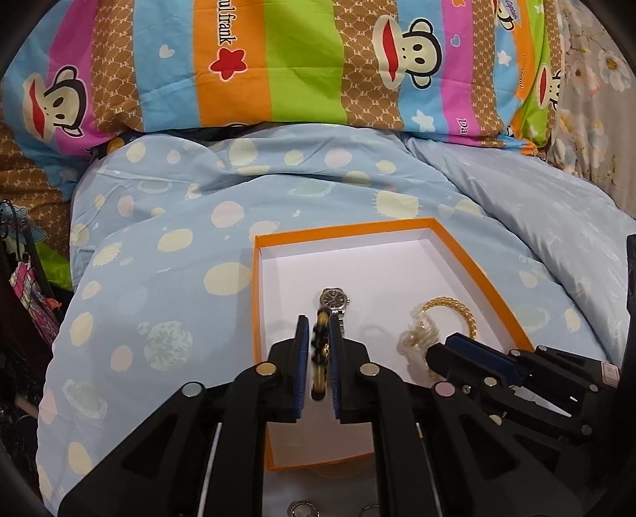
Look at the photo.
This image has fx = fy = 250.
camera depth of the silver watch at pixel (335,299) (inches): 8.2
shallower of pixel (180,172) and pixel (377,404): pixel (377,404)
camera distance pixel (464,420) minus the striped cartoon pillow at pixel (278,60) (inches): -11.4
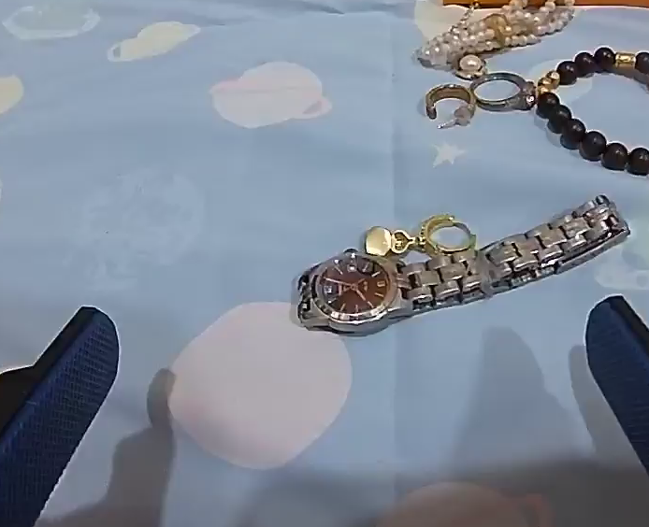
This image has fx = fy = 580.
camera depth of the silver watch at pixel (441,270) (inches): 6.0
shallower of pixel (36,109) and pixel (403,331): pixel (403,331)
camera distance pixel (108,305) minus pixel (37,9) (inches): -4.8
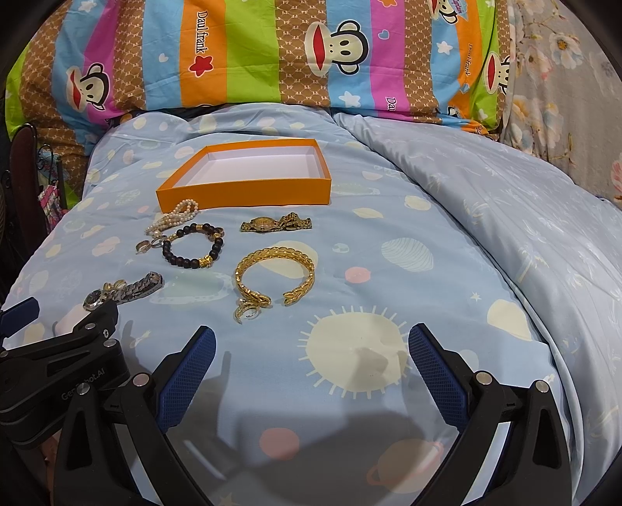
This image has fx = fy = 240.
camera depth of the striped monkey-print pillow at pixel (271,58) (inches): 18.5
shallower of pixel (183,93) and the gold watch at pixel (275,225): gold watch at pixel (275,225)
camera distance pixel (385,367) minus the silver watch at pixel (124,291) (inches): -1.2
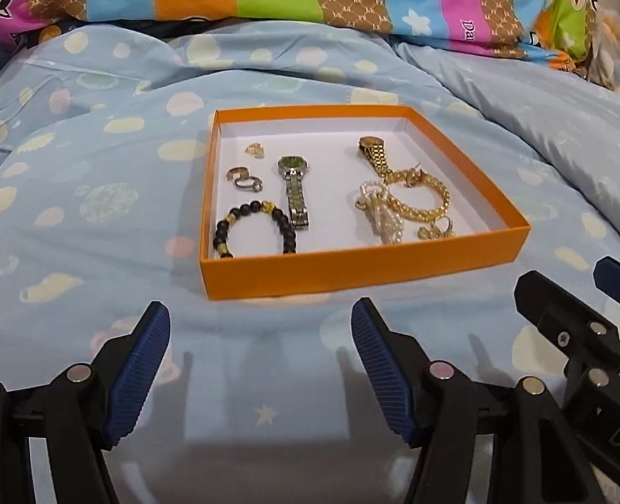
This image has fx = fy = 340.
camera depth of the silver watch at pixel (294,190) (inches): 9.6
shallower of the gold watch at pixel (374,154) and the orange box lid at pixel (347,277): orange box lid
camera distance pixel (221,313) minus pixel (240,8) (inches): -10.2
